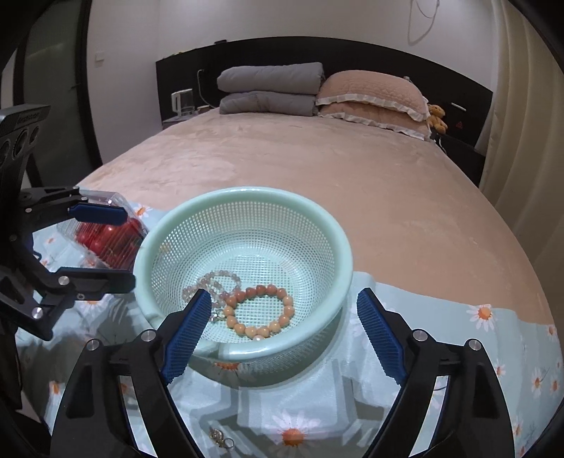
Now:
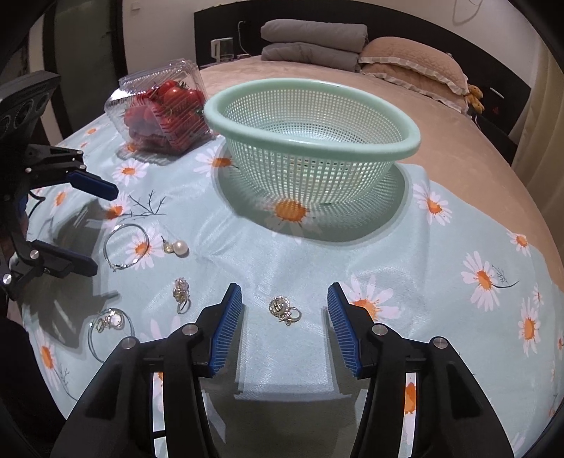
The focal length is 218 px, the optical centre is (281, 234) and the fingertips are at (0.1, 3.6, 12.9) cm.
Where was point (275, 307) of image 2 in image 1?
[212, 435]
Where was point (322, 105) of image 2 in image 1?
[258, 215]
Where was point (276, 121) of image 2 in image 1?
[213, 236]
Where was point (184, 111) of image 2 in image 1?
[125, 246]
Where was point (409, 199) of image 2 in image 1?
[344, 327]
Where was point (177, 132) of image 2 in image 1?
[123, 268]
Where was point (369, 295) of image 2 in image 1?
[298, 424]
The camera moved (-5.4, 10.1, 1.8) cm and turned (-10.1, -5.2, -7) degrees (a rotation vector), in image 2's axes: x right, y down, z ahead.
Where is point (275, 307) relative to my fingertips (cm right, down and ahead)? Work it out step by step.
In image 1: (212, 435)
Lens distortion: too large to triangulate
Depth ≈ 13.2 cm
Right of the camera ≈ -0.4 cm
Down from the camera ≈ 4.7 cm
From the fingertips = (right, down, depth) - fingertips = (-0.4, 4.7, 13.2) - (0.1, 3.6, 12.9) = (-0.5, 1.1, 0.3) cm
Between the fingers? maybe
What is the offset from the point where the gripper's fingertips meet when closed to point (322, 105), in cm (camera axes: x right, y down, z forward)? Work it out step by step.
In image 1: (258, 215)
Lens distortion: too large to triangulate
Depth ≈ 25.6 cm
Right of the camera ≈ 5.6 cm
Down from the camera ≈ -17.6 cm
From the fingertips = (right, down, depth) - fingertips = (5.6, -17.6, 25.6) - (0.1, 3.6, 12.9) = (5.5, -21.2, 12.7) cm
Between the fingers? no
